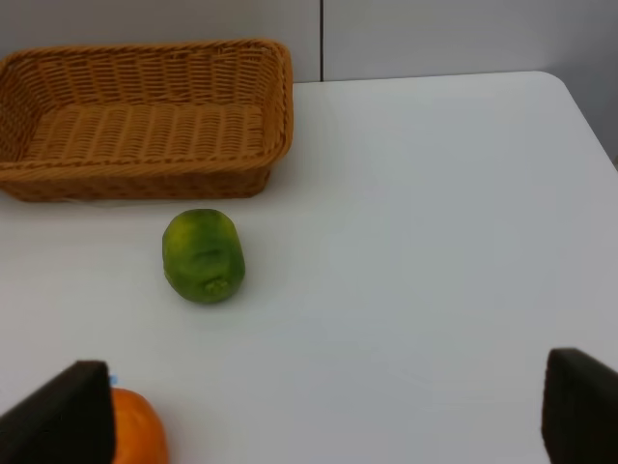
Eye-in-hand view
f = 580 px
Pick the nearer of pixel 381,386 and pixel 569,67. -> pixel 381,386
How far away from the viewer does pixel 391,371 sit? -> 0.409 m
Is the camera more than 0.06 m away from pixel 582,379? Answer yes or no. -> yes
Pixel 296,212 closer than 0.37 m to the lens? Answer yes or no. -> no
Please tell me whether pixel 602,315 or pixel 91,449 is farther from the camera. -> pixel 602,315
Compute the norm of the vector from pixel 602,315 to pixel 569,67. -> 0.346 m
